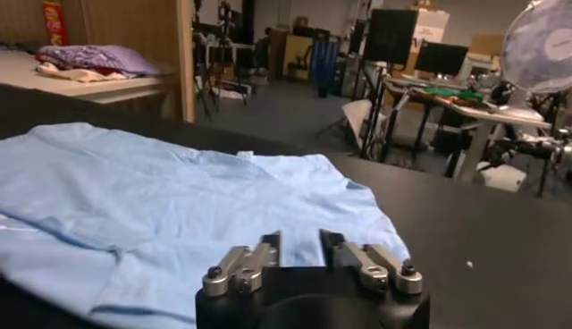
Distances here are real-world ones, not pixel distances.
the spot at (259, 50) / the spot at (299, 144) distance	382.1 centimeters
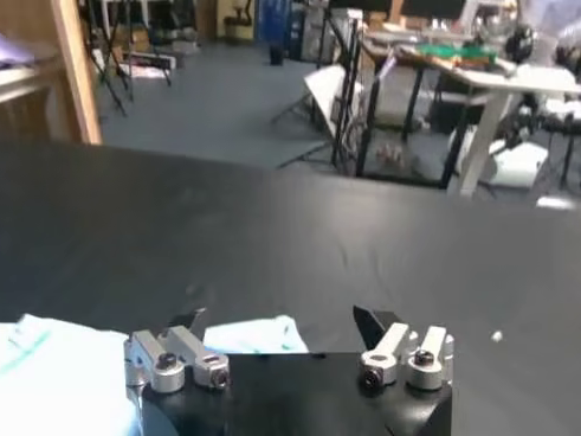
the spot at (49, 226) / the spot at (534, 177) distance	274.8 centimeters
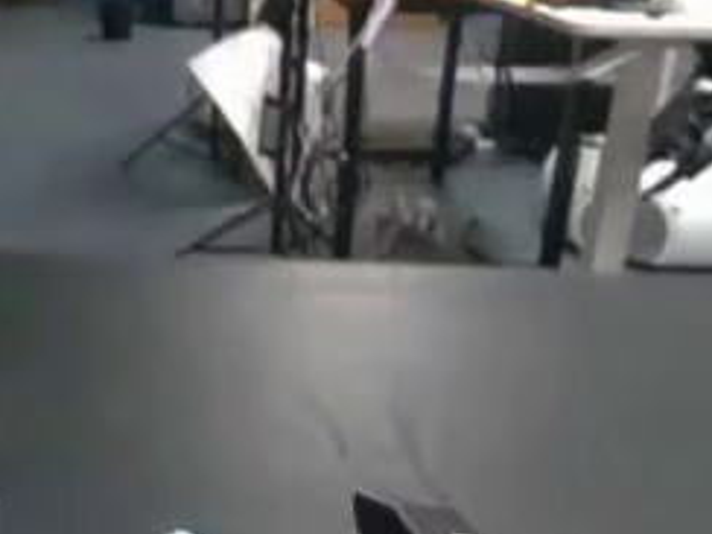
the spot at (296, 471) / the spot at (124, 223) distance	255.8 centimeters
